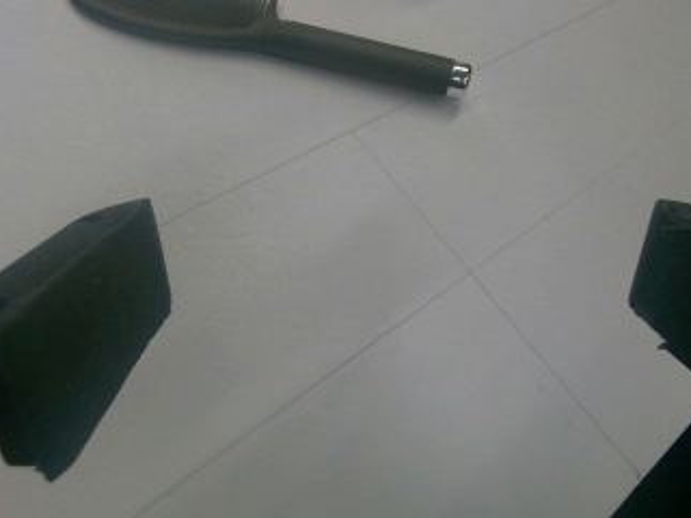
the brush handle at (320,48) distance from lens (inches) = 9.5
distance camera to the dark comb at (229,24) (inches) = 9.6
the brush handle at (320,48)_width (inches) = 0.7
